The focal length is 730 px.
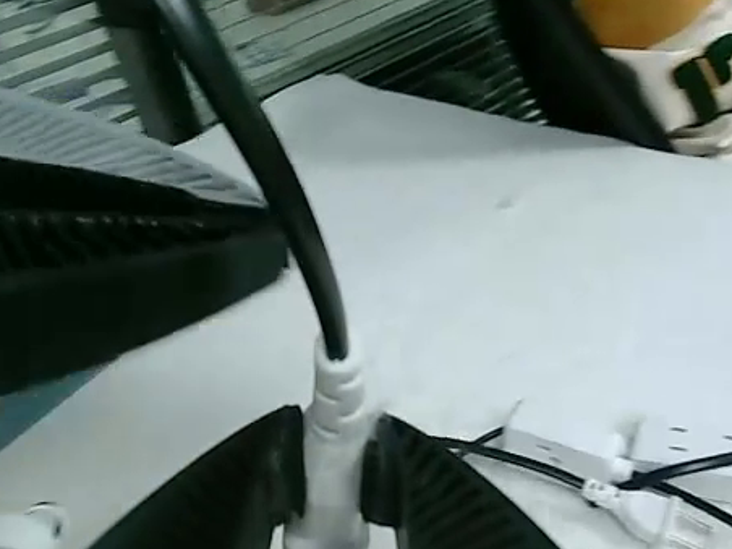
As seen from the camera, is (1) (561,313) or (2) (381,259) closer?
(1) (561,313)

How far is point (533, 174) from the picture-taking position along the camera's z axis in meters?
0.57

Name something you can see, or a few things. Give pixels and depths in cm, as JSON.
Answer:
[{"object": "plug", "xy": [329, 465], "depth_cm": 12.1}]

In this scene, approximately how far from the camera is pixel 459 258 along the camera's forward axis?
500 millimetres

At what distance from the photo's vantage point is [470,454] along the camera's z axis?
358mm

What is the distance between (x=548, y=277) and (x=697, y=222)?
0.10 meters

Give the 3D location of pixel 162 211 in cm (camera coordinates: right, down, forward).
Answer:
(-3.9, -1.2, 14.1)

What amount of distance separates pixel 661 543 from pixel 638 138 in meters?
0.35

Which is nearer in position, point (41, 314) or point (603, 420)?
point (41, 314)

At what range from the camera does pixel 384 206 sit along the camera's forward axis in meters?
0.58

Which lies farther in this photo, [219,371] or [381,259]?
[381,259]

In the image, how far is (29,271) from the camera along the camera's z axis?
0.366 feet

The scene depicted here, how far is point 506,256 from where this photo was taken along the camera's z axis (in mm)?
492

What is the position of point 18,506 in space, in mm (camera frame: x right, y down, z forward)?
(-186, 124, 386)

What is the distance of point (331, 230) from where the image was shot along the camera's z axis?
56.5 cm

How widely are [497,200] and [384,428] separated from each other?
0.45 meters

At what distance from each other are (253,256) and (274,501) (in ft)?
0.14

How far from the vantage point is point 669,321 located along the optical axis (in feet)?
1.35
